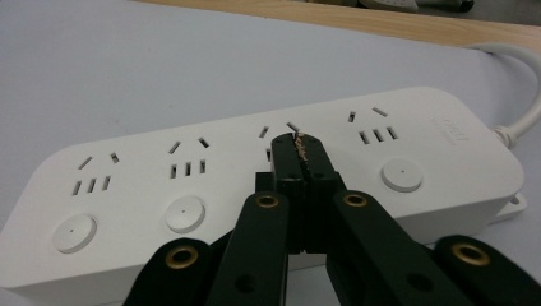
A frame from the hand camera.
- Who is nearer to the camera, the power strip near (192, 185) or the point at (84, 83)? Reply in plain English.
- It looks like the power strip near (192, 185) is nearer.
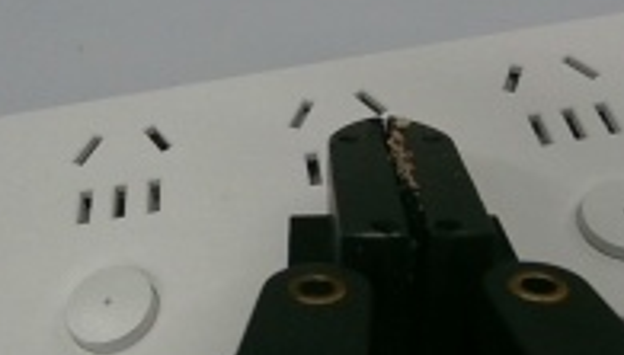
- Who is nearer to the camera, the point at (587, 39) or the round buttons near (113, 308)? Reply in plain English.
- It looks like the round buttons near (113, 308) is nearer.
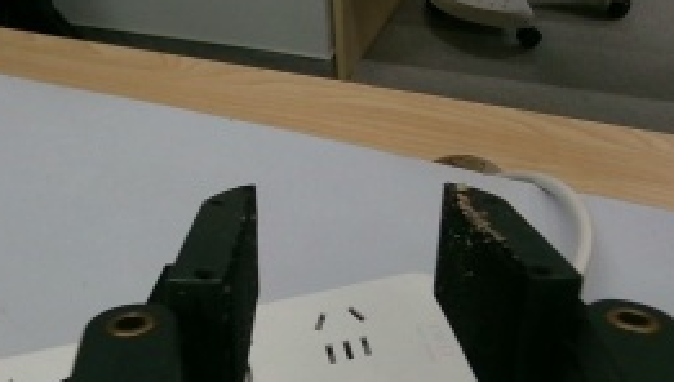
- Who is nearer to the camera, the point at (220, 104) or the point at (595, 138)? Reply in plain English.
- It looks like the point at (595, 138) is nearer.
